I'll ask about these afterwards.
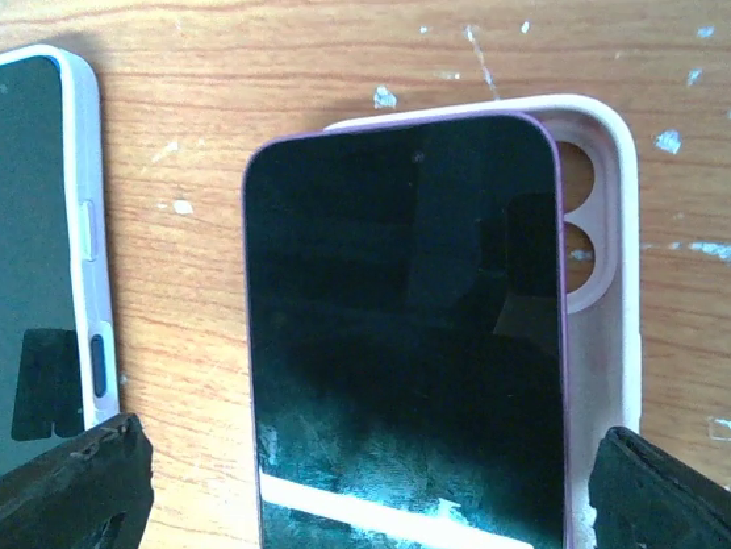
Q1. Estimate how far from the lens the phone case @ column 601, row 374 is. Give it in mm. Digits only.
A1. 114

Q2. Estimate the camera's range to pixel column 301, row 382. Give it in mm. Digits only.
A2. 119

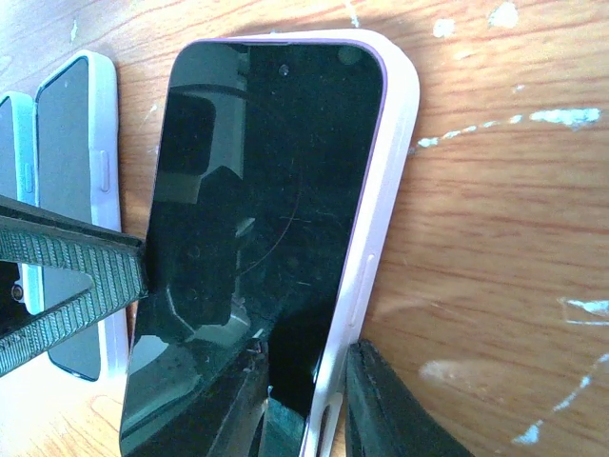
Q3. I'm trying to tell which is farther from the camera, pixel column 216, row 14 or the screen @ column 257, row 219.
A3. pixel column 216, row 14

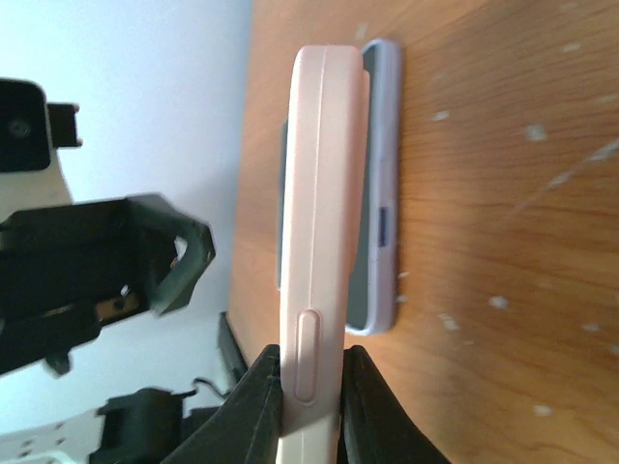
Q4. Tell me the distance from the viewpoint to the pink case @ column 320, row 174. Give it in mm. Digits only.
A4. 65

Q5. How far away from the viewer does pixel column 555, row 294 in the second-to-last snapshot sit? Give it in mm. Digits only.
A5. 72

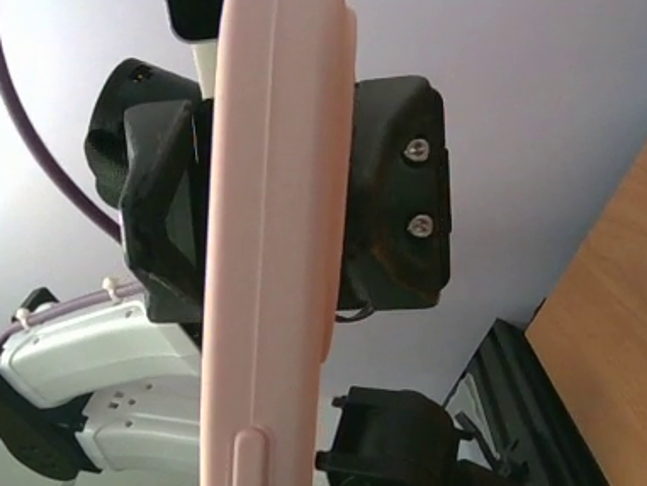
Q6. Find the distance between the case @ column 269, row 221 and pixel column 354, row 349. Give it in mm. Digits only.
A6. 706

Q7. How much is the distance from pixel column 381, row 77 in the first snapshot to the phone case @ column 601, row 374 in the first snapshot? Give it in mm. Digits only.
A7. 87

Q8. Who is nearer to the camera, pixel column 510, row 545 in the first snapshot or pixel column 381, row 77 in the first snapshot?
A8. pixel column 510, row 545 in the first snapshot

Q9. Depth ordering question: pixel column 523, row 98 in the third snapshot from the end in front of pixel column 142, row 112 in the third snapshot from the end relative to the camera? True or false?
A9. True

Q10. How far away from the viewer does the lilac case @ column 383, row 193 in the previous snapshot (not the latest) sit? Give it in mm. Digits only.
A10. 179

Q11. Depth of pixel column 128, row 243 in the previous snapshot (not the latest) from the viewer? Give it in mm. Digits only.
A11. 209

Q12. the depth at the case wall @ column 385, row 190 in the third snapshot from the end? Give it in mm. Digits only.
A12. 82

